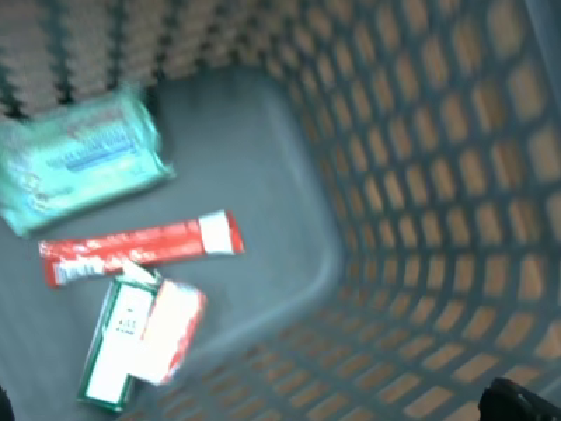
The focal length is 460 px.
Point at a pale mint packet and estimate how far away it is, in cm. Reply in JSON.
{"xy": [70, 159], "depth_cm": 31.9}
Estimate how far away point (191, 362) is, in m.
0.376
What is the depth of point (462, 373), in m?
0.247
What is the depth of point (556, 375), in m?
0.218
